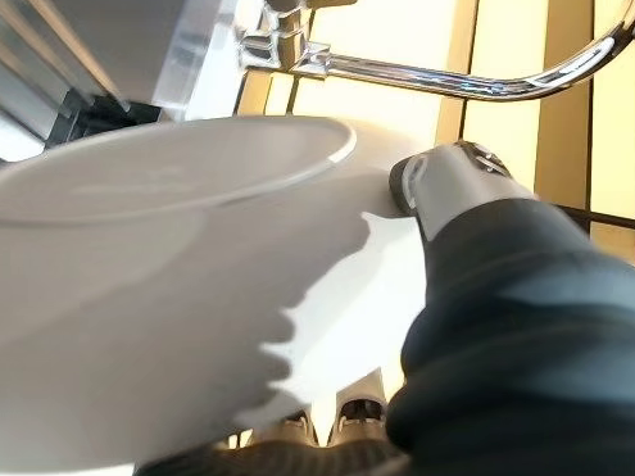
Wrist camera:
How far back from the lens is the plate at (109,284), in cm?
~8 cm.
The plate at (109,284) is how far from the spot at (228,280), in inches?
~1 in.
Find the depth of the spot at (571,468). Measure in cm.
~4 cm.
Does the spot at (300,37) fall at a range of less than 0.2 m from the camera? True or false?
False.
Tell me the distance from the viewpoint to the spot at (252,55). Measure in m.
~0.41 m.
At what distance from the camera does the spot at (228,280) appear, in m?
~0.09 m.
